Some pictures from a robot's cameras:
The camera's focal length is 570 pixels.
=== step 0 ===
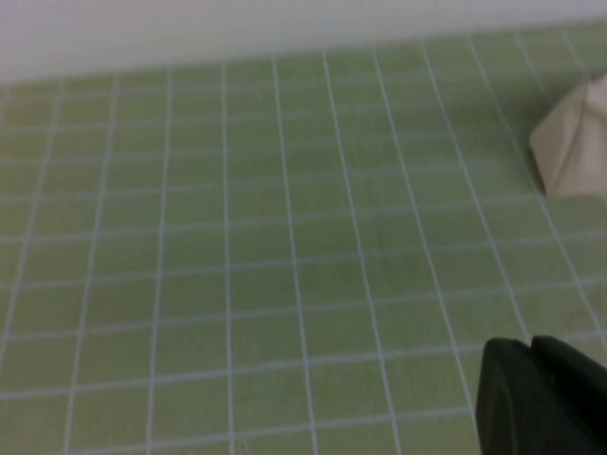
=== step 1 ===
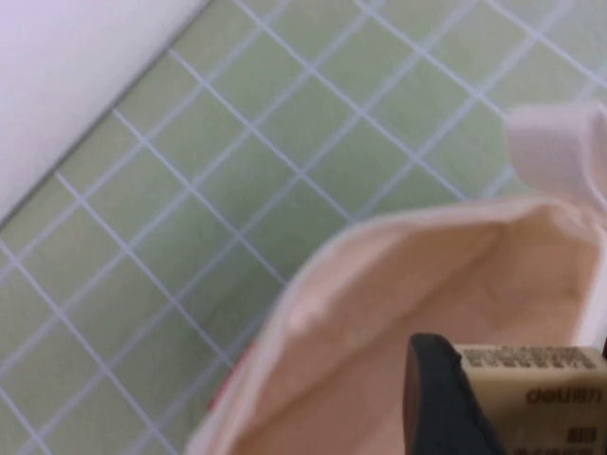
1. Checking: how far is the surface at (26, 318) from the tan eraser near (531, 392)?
around 30.4 cm
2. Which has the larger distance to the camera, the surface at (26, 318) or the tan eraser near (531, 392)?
the surface at (26, 318)
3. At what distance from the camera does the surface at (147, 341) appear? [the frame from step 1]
around 31.8 cm
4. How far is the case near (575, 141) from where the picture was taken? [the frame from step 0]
around 39.9 cm
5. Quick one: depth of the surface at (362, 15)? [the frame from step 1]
around 35.8 cm
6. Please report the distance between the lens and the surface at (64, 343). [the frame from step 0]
around 38.2 cm
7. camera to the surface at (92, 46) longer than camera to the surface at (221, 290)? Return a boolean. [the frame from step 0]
true
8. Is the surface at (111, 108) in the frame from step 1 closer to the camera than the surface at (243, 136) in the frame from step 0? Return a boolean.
true
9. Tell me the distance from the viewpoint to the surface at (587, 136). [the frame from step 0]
around 39.2 cm
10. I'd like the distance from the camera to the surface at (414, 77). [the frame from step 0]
around 54.3 cm
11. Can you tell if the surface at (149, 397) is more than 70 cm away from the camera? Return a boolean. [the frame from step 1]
false
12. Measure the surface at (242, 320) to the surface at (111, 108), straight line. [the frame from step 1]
around 15.9 cm
